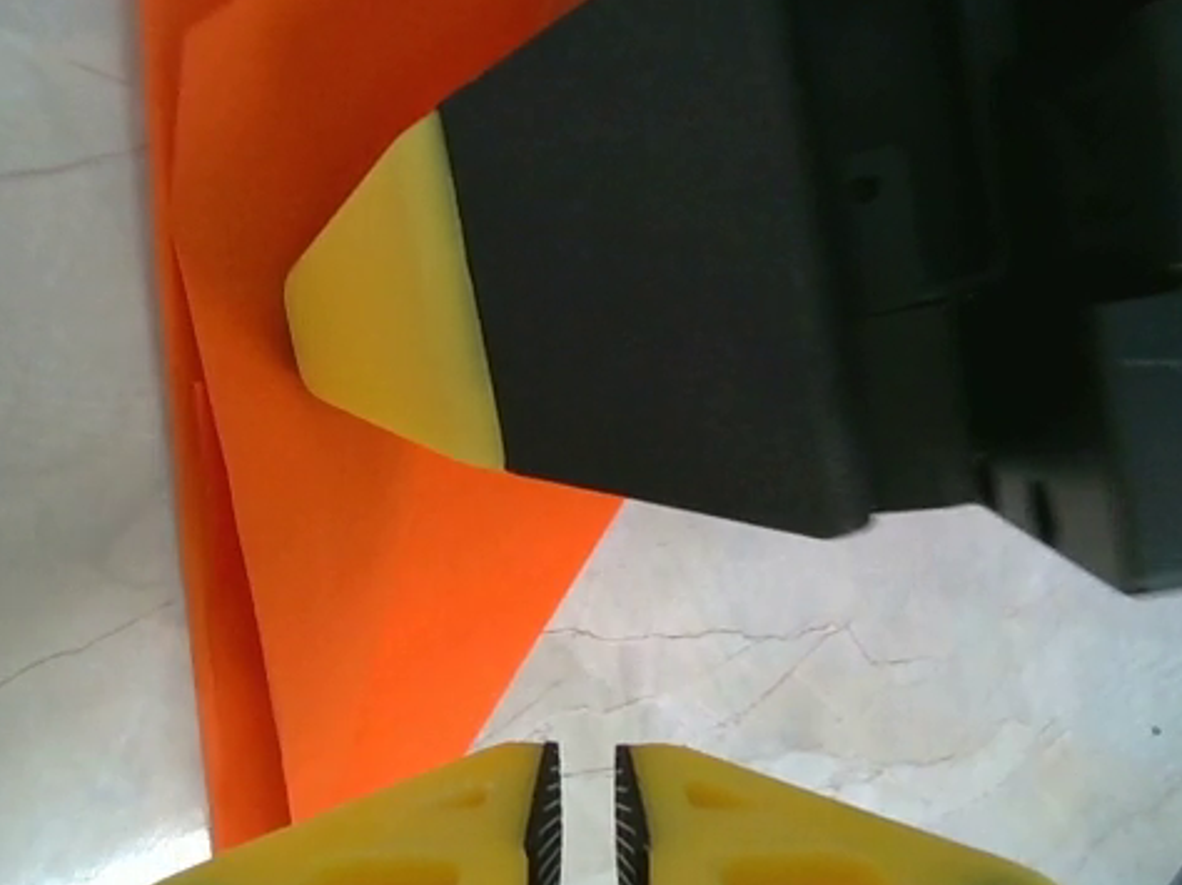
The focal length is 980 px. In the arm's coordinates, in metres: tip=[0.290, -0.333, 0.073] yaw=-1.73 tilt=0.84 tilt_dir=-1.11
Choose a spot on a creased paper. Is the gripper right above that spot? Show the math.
Creased paper: pixel (372, 572)
Where the gripper would land: (321, 681)
Offset right in the image ≈ 0.007 m
Offset up in the image ≈ 0.013 m
Image right, in the arm's axes = (cos(yaw), sin(yaw)) = (cos(-1.73), sin(-1.73)) = (-0.159, -0.987)
Image up, in the arm's axes = (-sin(yaw), cos(yaw)) = (0.987, -0.159)
Move = offset right * image right + offset up * image up = 0.007 * (-0.159, -0.987) + 0.013 * (0.987, -0.159) = (0.012, -0.009) m
New position = tip + move = (0.290, -0.333) + (0.012, -0.009) = (0.302, -0.342) m
Distance to move = sqrt(0.012^2 + (-0.009)^2) = 0.015 m
Lined up (within 0.02 m)? 0.015 < 0.02, so yes
